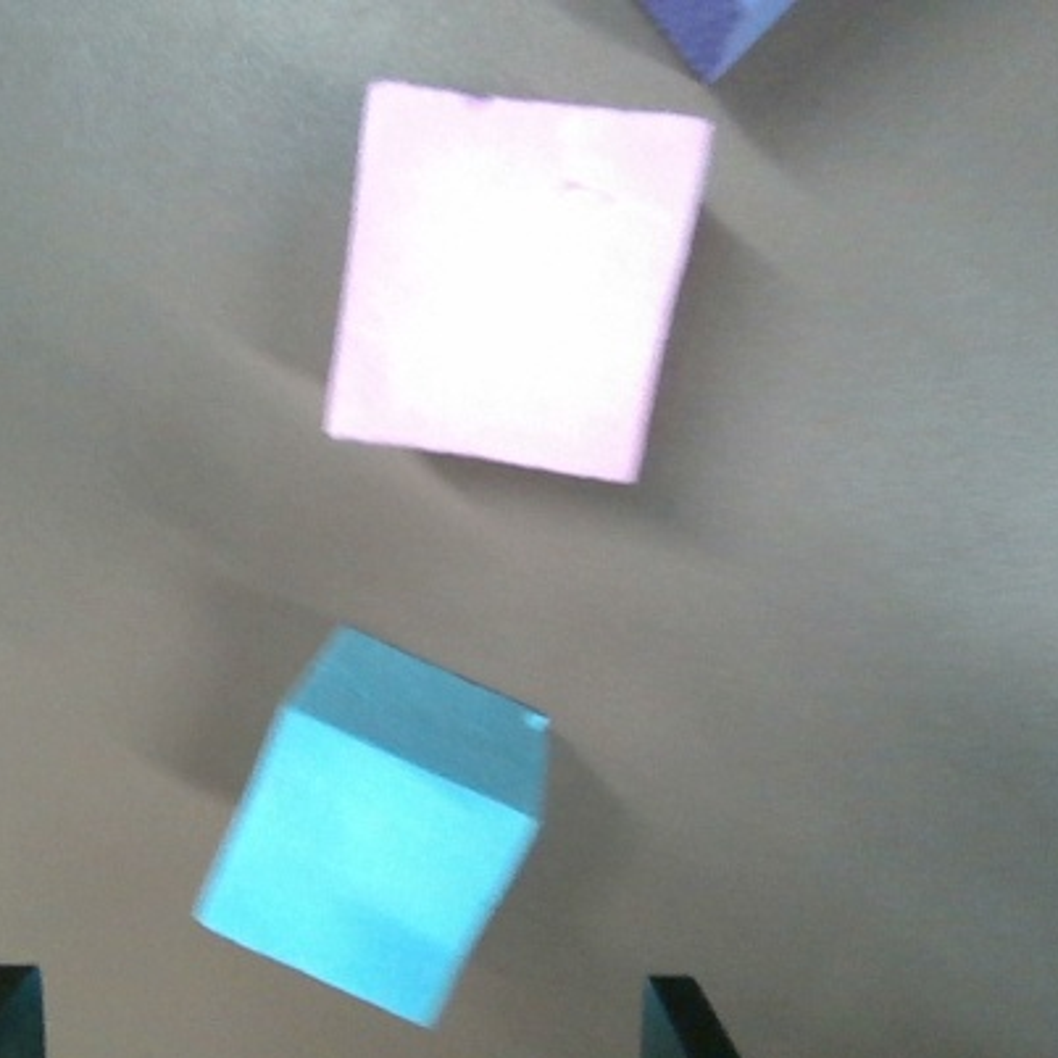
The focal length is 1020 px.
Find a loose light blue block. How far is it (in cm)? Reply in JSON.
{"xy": [377, 856], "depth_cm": 22.2}
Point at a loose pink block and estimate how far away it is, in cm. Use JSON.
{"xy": [522, 275], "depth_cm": 18.2}
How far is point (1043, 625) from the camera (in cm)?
24.2
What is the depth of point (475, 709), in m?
0.254
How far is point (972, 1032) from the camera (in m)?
0.276
